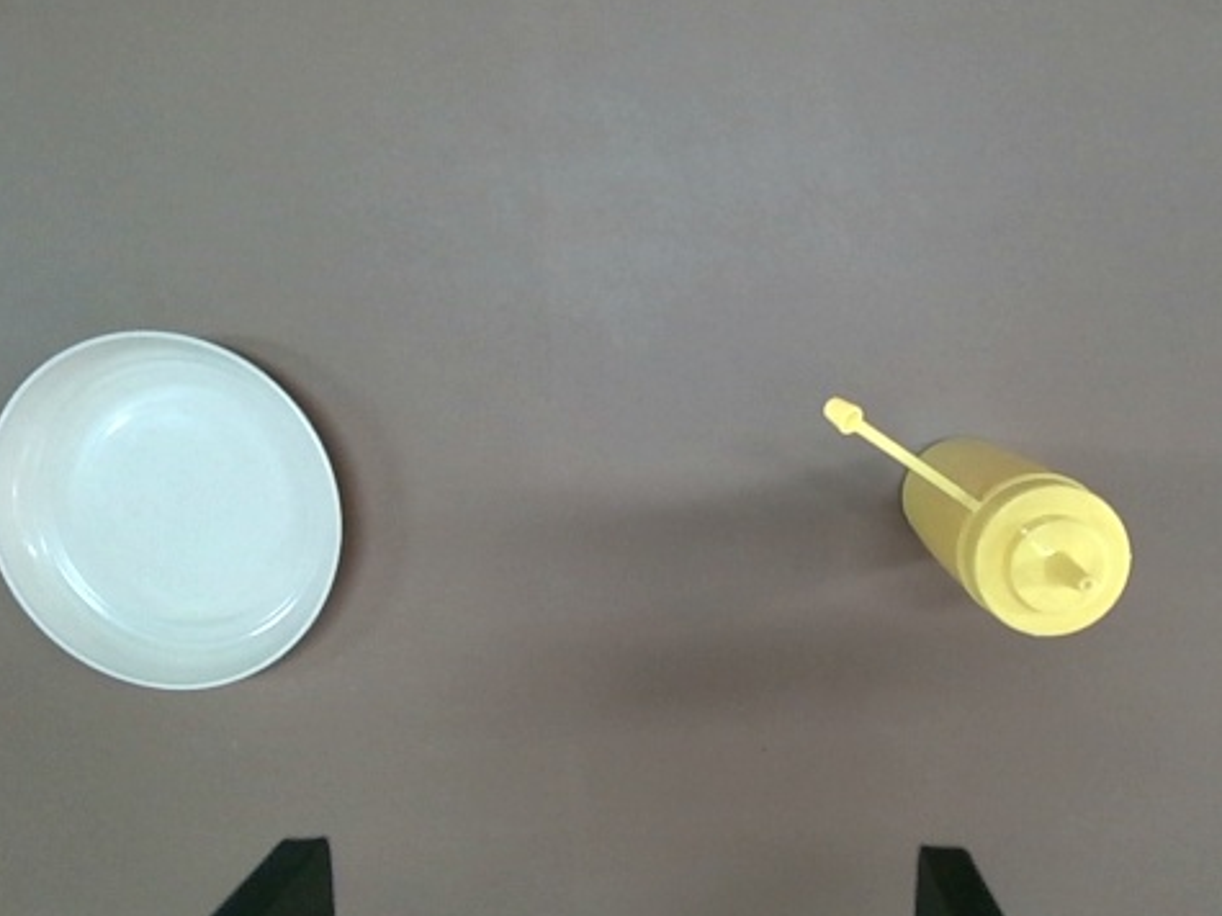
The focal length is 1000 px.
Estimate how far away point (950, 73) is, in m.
0.511
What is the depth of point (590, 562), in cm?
56.2
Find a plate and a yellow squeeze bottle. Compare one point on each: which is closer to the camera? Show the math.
Plate: at (163, 515), depth ≈ 56.0 cm
Yellow squeeze bottle: at (1038, 549), depth ≈ 38.1 cm
Comparison: 38.1 < 56.0
Closer to the camera: yellow squeeze bottle
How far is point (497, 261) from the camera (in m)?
0.535
